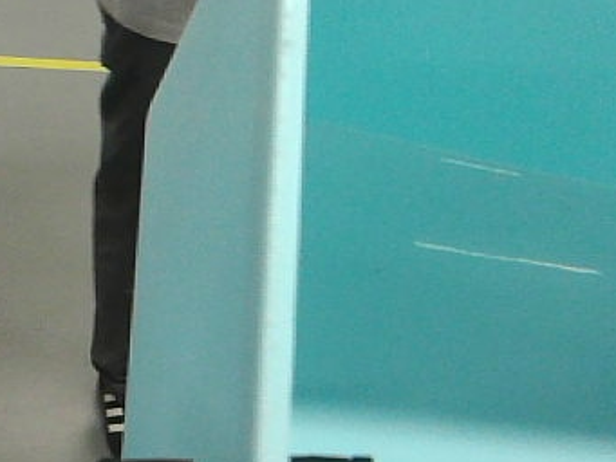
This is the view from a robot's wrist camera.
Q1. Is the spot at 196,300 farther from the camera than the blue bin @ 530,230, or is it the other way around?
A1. blue bin @ 530,230

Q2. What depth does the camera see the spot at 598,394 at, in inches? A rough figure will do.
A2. 10

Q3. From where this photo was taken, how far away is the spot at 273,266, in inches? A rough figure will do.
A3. 5

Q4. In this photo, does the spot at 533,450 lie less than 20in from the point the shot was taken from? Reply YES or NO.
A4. YES

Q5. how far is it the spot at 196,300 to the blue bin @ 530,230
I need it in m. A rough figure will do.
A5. 0.13

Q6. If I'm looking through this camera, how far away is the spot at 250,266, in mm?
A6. 121

